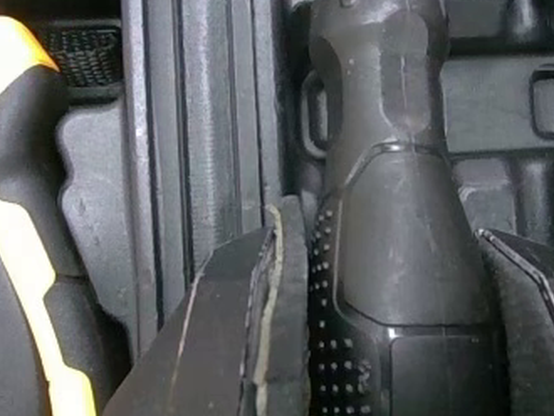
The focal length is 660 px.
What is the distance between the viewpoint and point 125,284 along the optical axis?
10.9cm

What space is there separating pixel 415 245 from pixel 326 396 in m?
0.02

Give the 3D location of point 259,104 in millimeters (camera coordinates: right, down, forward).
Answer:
(-3, -17, 109)

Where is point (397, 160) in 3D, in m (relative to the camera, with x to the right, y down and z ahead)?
(0.015, -0.006, 0.081)

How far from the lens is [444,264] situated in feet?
0.25

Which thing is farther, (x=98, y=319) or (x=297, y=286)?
(x=98, y=319)

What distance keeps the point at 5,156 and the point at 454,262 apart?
7.1 centimetres

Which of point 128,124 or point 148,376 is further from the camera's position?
point 128,124

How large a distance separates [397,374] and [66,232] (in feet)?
0.20

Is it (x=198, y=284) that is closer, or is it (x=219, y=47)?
(x=198, y=284)

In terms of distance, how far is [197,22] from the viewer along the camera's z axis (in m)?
0.11

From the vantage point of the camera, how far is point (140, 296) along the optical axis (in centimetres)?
10.6

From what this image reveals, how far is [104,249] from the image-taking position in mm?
109

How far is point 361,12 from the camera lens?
90 mm

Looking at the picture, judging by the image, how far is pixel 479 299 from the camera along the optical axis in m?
0.08

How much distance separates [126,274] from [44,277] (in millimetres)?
12

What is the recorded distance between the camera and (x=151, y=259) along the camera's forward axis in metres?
0.11

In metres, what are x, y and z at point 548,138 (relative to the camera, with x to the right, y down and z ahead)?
(0.049, -0.013, 0.116)

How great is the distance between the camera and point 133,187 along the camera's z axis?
108 mm
